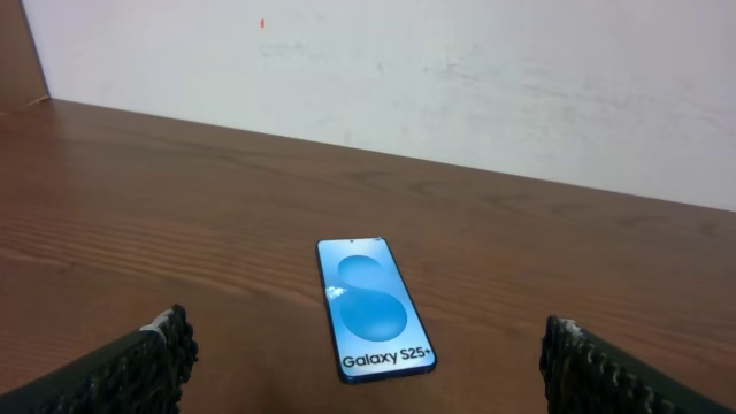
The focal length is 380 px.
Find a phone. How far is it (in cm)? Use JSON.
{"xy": [382, 344], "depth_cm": 28.6}
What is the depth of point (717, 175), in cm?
61.0
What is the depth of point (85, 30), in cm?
55.2
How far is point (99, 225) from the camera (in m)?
0.364
